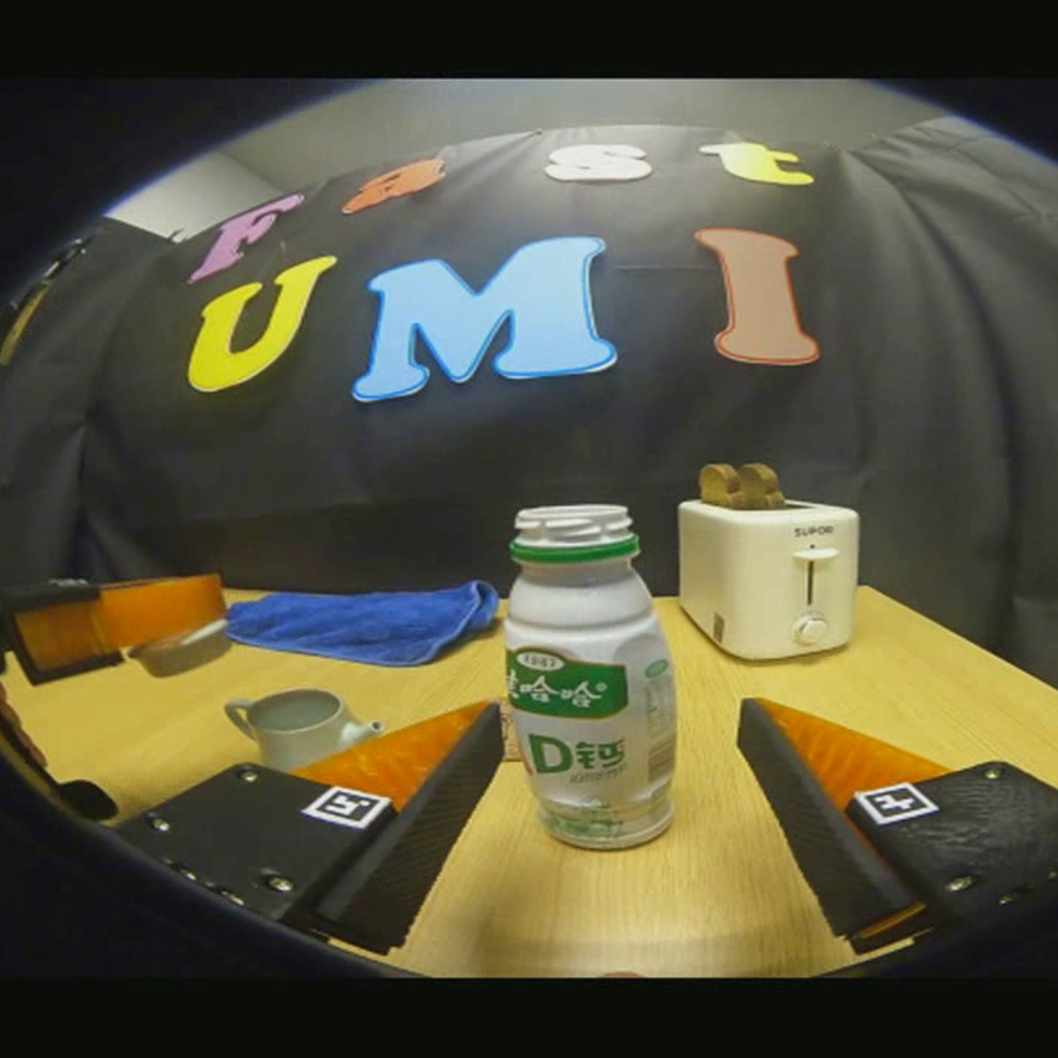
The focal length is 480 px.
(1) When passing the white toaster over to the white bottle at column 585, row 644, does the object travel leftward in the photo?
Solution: yes
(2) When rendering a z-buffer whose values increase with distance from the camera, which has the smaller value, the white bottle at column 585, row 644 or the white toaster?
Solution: the white bottle
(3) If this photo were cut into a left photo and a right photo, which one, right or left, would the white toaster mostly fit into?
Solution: right
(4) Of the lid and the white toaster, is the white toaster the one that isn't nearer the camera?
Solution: yes
